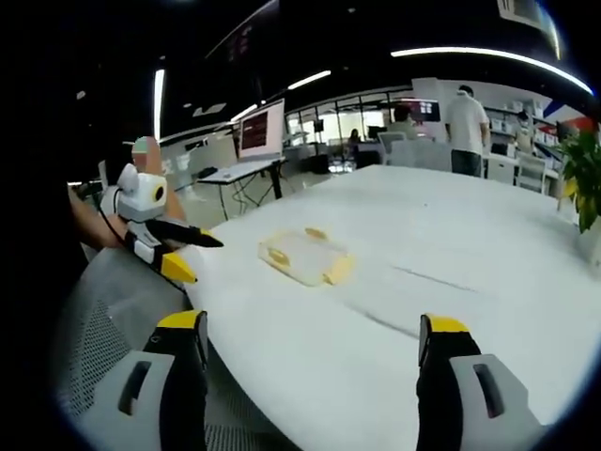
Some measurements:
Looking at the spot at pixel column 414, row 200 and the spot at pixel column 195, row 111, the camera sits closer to the spot at pixel column 414, row 200.
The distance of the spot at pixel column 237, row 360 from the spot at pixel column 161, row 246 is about 6.6 inches.
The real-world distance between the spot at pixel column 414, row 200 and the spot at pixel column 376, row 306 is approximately 17.3 inches.
